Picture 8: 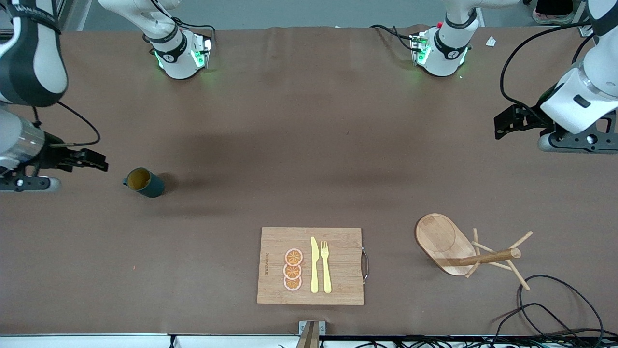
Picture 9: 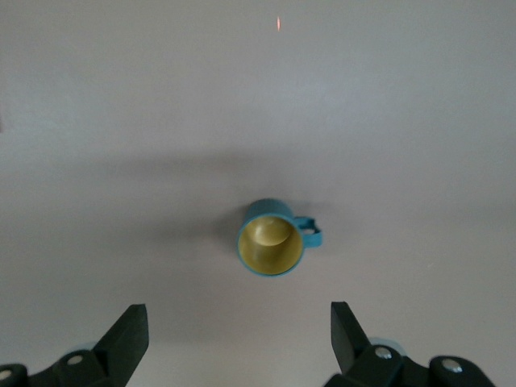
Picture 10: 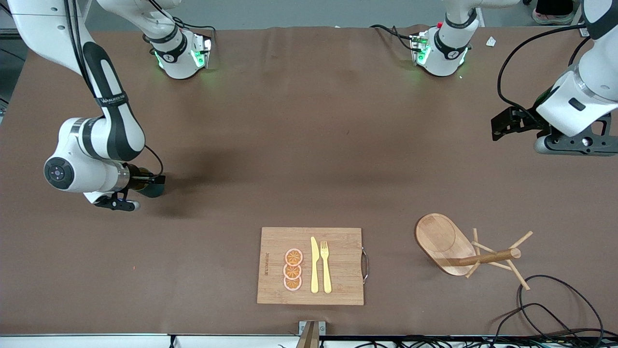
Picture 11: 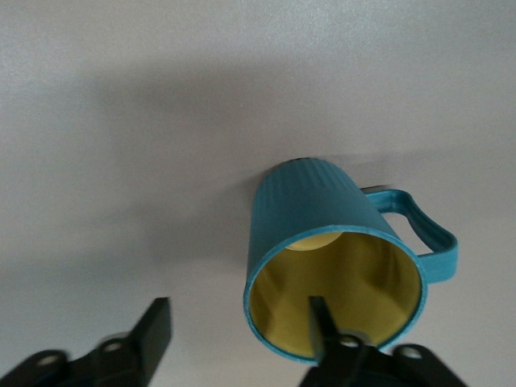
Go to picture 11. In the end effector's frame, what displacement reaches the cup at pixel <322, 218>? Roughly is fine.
4 centimetres right, then 5 centimetres up, then 2 centimetres back
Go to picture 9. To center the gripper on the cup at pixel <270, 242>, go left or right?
right
